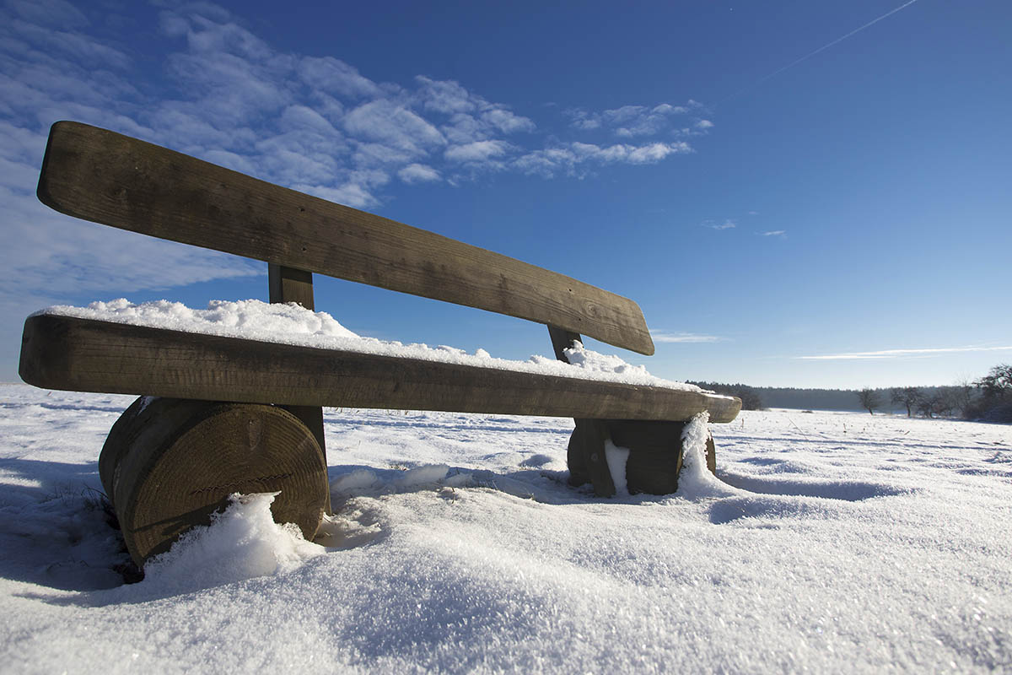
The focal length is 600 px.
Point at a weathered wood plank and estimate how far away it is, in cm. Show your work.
Location: (319, 375)
Edges: (25, 350), (734, 411)
Size in the image = sqrt((734 - 25)^2 + (411 - 350)^2) = 712 px
Actual size ≈ 126.4 cm
Distance = focal length * actual size / size in the image = 600 * 126.4 / 712 = 106.5 cm
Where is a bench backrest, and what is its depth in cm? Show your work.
Location: (312, 233)
Edges: (44, 162), (646, 329)
Size in the image = sqrt((646 - 44)^2 + (329 - 162)^2) = 625 px
Actual size ≈ 151.8 cm
Distance = focal length * actual size / size in the image = 600 * 151.8 / 625 = 145.7 cm
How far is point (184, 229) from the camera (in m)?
1.298
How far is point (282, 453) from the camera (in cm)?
119.0
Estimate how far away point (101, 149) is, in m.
1.200
